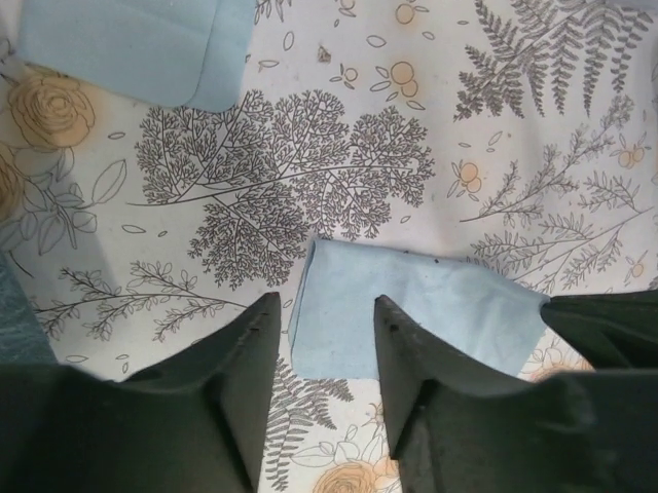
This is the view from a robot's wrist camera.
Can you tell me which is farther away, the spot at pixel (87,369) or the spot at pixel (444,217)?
the spot at pixel (444,217)
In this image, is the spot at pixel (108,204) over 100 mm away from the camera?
yes
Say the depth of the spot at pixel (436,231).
207 mm
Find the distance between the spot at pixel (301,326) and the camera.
198 mm
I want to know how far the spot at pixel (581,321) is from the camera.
175 mm
